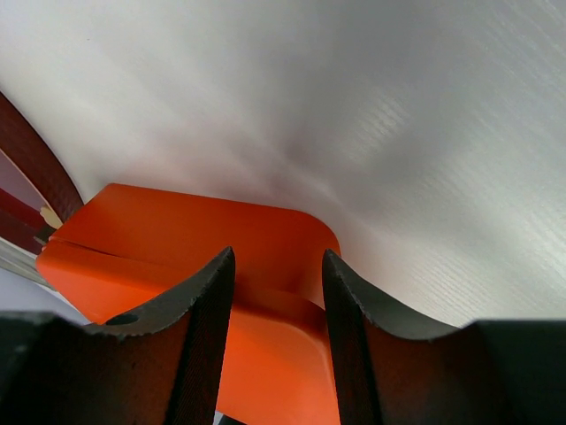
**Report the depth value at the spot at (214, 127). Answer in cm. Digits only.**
15.6

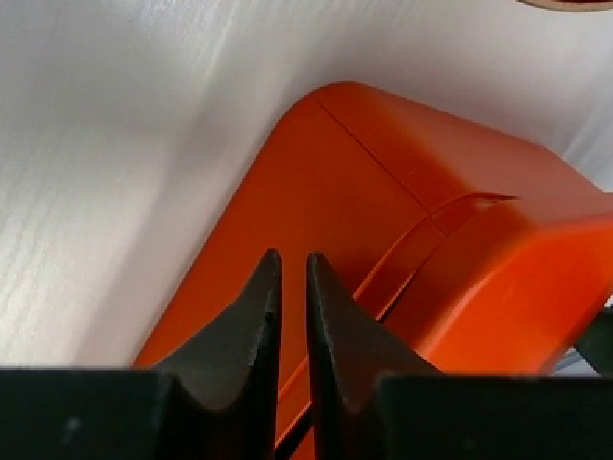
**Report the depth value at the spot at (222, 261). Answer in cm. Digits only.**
18.2

